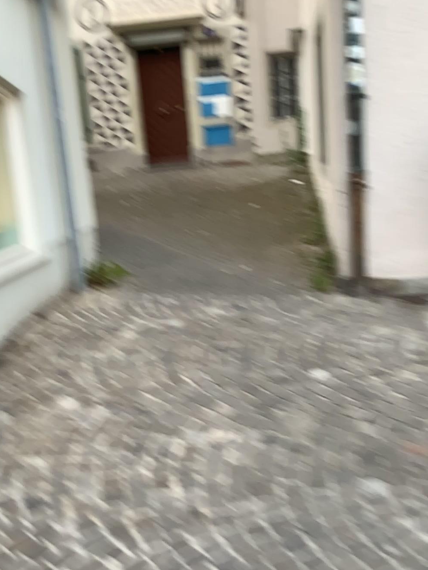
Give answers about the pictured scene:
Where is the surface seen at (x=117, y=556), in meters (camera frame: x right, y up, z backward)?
(-0.32, -0.92, -2.27)

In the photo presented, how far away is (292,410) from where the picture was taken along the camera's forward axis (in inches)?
131

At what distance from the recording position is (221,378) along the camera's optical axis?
3.72 meters

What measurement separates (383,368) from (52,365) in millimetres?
1870

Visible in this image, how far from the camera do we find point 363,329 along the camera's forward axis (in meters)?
4.40

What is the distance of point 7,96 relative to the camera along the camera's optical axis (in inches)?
186

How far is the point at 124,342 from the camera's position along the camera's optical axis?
431cm

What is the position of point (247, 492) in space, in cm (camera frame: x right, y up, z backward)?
(13, -81, -266)

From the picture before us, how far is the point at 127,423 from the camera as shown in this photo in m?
3.21

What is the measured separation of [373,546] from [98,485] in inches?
42.2

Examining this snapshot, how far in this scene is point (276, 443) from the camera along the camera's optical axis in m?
3.02

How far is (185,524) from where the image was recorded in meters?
2.45

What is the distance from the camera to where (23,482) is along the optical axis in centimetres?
272

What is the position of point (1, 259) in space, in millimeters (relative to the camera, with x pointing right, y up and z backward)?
(-1446, 178, -4592)
